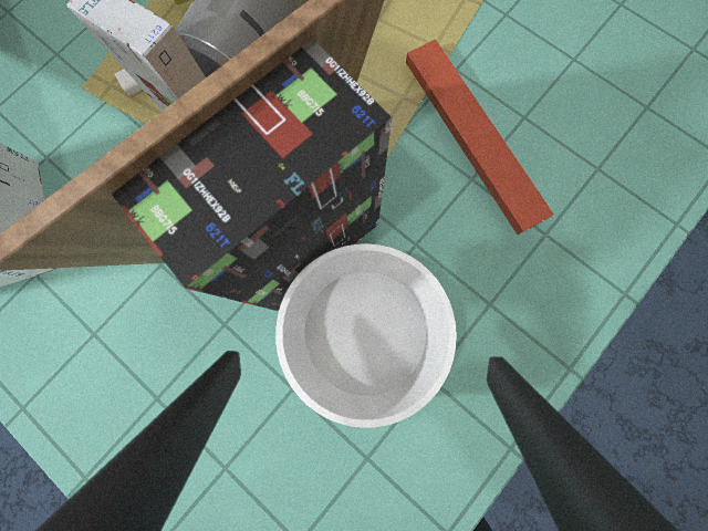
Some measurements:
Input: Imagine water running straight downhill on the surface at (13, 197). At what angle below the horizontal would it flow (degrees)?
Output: About 90°.
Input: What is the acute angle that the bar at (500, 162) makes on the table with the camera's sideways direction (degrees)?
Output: About 62°.
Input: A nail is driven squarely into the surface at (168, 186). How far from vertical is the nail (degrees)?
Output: About 0°.
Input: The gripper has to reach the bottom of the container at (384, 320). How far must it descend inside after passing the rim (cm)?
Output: About 5.0 cm.
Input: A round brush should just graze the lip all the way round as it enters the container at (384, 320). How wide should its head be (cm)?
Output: About 7.5 cm.
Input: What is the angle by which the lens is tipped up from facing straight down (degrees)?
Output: About 11°.
